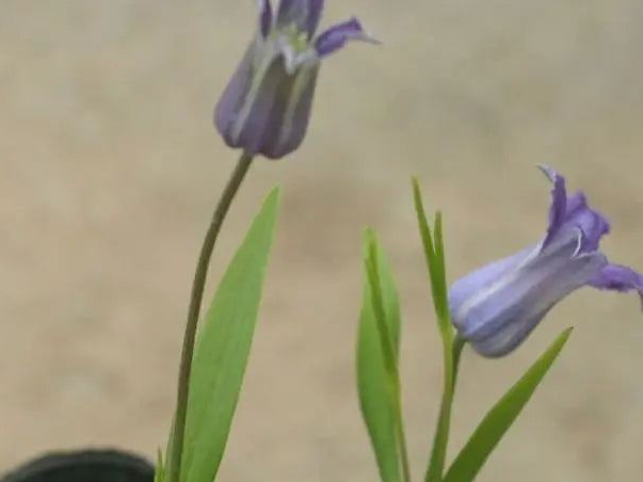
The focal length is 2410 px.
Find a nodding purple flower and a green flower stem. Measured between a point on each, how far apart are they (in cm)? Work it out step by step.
Nodding purple flower: at (537, 276), depth ≈ 36.1 cm
Green flower stem: at (171, 469), depth ≈ 36.5 cm
Difference in the image plane ≈ 6.2 cm
Depth difference = 36.5 - 36.1 = 0.4 cm
Total distance = sqrt(difference in the image plane^2 + depth difference^2) = sqrt(6.2^2 + 0.4^2) = 6.2 cm
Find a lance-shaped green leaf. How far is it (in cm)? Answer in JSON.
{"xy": [222, 367], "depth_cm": 37.7}
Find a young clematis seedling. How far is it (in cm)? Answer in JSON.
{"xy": [206, 354], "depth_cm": 37.7}
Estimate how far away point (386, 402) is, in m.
0.407
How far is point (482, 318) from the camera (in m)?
0.365
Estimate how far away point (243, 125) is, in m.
0.343
